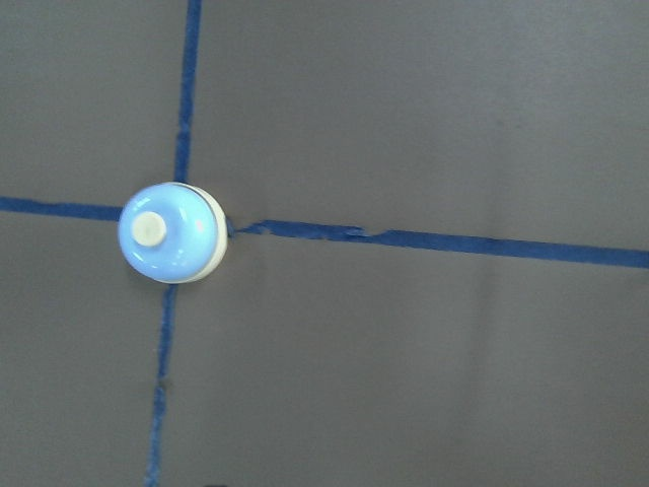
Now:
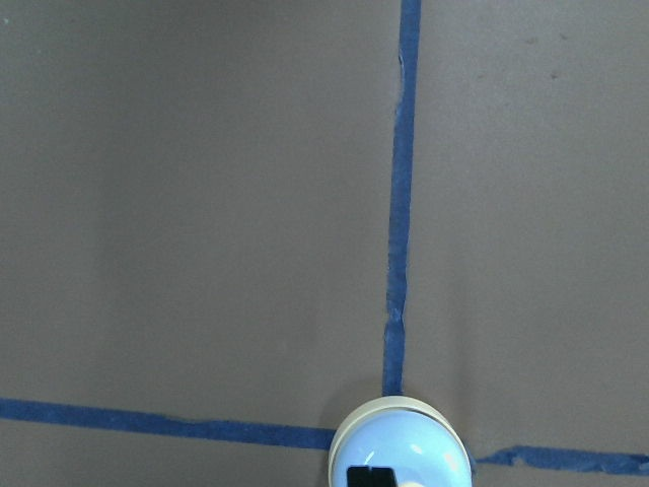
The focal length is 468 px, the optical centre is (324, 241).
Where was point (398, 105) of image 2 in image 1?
out of view
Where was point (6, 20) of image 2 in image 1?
out of view
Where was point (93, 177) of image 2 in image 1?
out of view
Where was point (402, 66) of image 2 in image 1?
out of view
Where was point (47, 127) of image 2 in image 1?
out of view
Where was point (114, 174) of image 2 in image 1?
out of view
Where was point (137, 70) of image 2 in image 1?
out of view
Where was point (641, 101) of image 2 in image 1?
out of view
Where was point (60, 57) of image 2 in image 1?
out of view
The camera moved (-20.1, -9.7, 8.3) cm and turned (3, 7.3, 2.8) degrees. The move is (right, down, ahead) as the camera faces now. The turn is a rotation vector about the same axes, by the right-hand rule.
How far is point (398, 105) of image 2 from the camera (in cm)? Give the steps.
Same point in image 1: out of view, so can't triangulate
Depth by eye ≈ 24.0 cm
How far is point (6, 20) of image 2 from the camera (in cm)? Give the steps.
Same point in image 1: out of view, so can't triangulate
Depth by eye ≈ 25.2 cm
